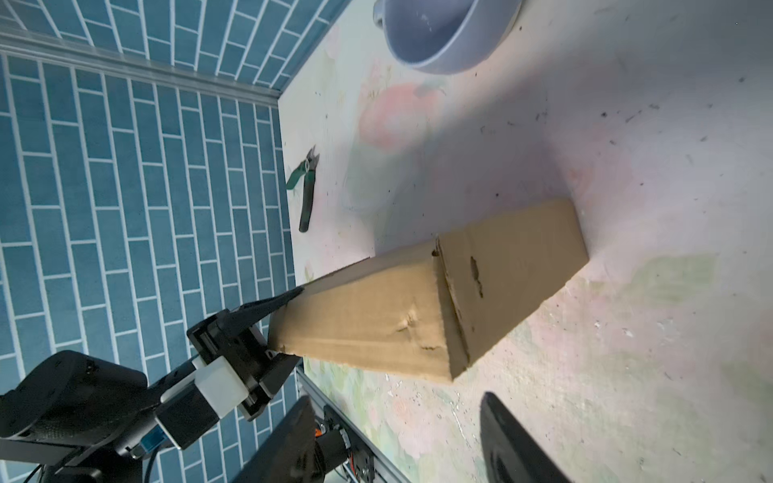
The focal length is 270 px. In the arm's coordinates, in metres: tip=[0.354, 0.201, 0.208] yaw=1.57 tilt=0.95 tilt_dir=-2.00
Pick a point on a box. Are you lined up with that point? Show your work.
Box: at (412, 312)
Where the gripper would land if lowered straight down: (436, 381)
Error right in the picture ≈ -0.017 m
Error up in the picture ≈ 0.022 m
Picture right, in the arm's axes = (cos(yaw), sin(yaw)) = (cos(1.57), sin(1.57)) = (0.001, 1.000)
Picture up, in the arm's axes = (-sin(yaw), cos(yaw)) = (-1.000, 0.001)
Move = error right · picture right + error up · picture up = -0.017 · (0.001, 1.000) + 0.022 · (-1.000, 0.001) = (-0.022, -0.017) m
Goal = tip + move = (0.354, 0.201) + (-0.022, -0.017) = (0.332, 0.184) m
Distance to move = √((-0.022)² + (-0.017)²) = 0.028 m
Lined up (within 0.02 m)? 0.028 ≥ 0.02, so no
